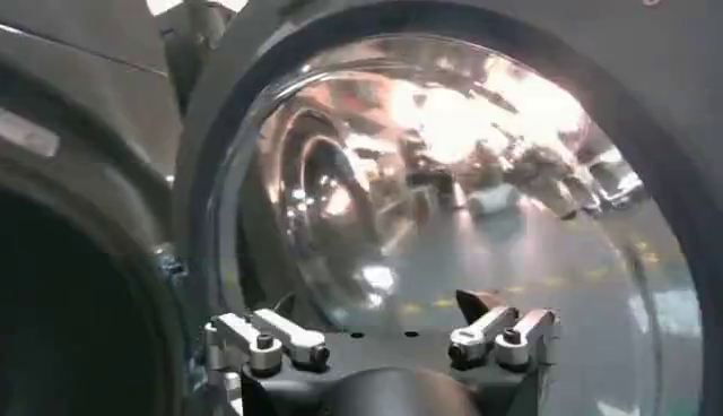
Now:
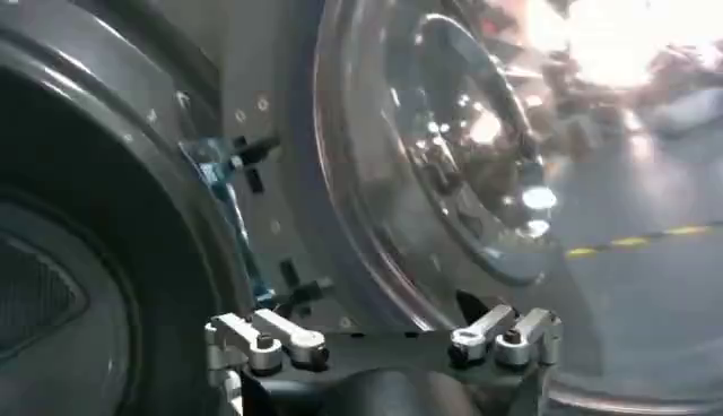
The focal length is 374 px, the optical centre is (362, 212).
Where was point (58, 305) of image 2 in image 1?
out of view
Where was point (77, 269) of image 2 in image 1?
out of view
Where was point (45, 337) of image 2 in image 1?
out of view
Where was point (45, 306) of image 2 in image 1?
out of view
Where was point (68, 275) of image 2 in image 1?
out of view
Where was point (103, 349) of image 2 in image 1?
out of view
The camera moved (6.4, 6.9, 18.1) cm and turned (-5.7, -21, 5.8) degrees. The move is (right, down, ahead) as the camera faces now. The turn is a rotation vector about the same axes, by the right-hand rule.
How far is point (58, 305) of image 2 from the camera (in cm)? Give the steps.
In image 1: out of view, so can't triangulate
Estimated depth ≈ 73.1 cm
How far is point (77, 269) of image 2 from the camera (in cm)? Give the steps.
In image 1: out of view, so can't triangulate
Estimated depth ≈ 73.8 cm
